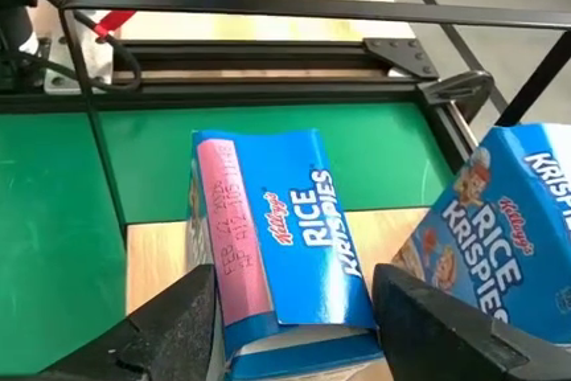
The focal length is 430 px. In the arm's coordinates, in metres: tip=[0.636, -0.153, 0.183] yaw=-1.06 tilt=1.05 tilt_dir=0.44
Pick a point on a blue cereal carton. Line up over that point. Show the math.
Blue cereal carton: pixel (541, 241)
Where the gripper would land: (306, 287)
Gap right in the picture ≈ 0.075 m
Gap up in the picture ≈ 0.022 m
Picture right, in the arm's axes = (cos(yaw), sin(yaw)) = (cos(-1.06), sin(-1.06)) = (0.489, -0.872)
Picture up, in the arm's axes = (-sin(yaw), cos(yaw)) = (0.872, 0.489)
Move = gap right × picture right + gap up × picture up = 0.075 × (0.489, -0.872) + 0.022 × (0.872, 0.489) = (0.056, -0.055) m
Target = tip + move = (0.636, -0.153) + (0.056, -0.055) = (0.692, -0.208) m
Distance to move = √(0.056² + (-0.055)²) = 0.078 m
Lined up to begin with (within 0.02 m)? 0.078 ≥ 0.02, so no
